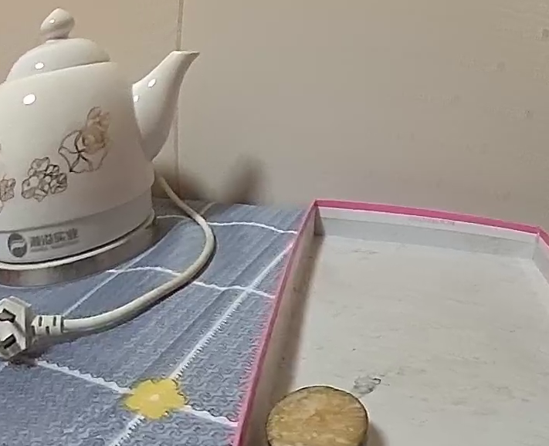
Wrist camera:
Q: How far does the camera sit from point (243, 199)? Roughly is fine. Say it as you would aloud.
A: Forty-seven centimetres.
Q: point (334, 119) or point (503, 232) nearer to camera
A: Point (503, 232).
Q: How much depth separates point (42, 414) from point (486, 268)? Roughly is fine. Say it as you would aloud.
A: Fourteen centimetres.
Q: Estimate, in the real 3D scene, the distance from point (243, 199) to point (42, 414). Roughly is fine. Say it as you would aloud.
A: Thirty-one centimetres.
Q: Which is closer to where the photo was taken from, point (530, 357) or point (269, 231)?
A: Point (530, 357).
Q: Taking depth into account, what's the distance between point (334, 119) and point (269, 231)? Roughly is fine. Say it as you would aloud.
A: Twelve centimetres.
